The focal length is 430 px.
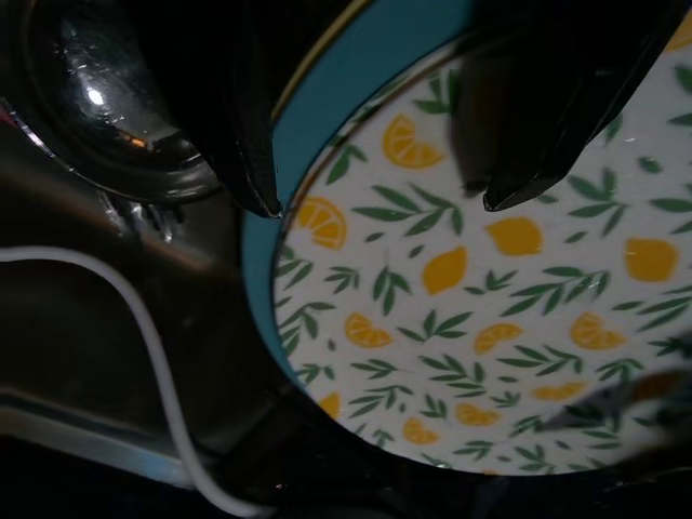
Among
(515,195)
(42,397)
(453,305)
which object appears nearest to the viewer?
(515,195)

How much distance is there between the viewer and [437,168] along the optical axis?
0.360ft

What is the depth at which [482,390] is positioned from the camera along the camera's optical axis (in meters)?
0.172

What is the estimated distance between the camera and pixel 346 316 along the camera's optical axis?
148mm

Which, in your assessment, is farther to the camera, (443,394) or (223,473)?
(223,473)

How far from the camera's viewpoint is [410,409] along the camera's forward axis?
0.180 metres

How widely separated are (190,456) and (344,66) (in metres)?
0.295

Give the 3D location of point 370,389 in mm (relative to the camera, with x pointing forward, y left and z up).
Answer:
(172, -11, -49)

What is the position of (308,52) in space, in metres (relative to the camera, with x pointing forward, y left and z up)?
(0.096, 0.007, 0.048)

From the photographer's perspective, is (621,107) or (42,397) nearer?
(621,107)

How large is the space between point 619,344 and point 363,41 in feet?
0.442

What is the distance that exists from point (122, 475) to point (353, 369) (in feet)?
0.847

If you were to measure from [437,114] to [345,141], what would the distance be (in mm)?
23

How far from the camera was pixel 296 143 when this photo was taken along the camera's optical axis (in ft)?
0.347

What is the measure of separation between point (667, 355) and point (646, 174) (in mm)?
81

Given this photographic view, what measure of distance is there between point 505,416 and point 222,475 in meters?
0.222

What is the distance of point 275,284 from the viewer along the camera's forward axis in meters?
0.137

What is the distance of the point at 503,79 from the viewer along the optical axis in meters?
0.095

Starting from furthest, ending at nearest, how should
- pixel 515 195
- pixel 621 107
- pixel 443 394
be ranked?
pixel 443 394
pixel 515 195
pixel 621 107

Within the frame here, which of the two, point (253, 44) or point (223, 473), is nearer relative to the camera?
point (253, 44)

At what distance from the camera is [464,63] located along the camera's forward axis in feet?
0.300

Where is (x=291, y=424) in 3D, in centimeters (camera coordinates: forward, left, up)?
(26.3, 3.1, -9.7)

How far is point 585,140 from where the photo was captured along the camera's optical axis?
8.0 cm
